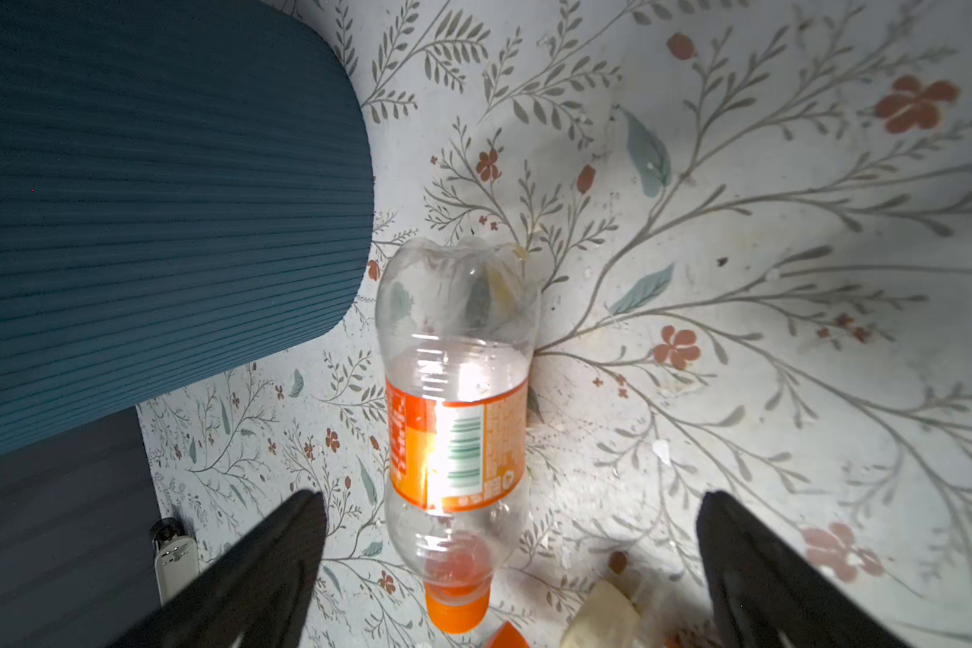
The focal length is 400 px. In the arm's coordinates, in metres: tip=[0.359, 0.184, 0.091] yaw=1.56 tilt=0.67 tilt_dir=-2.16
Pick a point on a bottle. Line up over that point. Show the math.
Bottle: pixel (471, 529)
Spot straight below the gripper: (618, 399)
Error right in the picture ~ -0.038 m
Error up in the picture ~ -0.038 m
Picture right, in the arm's axes = (cos(yaw), sin(yaw)) = (cos(1.56), sin(1.56)) = (0.011, 1.000)
Picture up, in the arm's axes = (-sin(yaw), cos(yaw)) = (-1.000, 0.011)
Move = error right * picture right + error up * picture up = -0.038 * (0.011, 1.000) + (-0.038) * (-1.000, 0.011) = (0.038, -0.038) m
New position = tip + move = (0.359, 0.184) + (0.038, -0.038) = (0.397, 0.146) m
Length of the move = sqrt(0.038**2 + (-0.038)**2) = 0.054 m
Lined up before the move (within 0.02 m)? 0.054 >= 0.02, so no
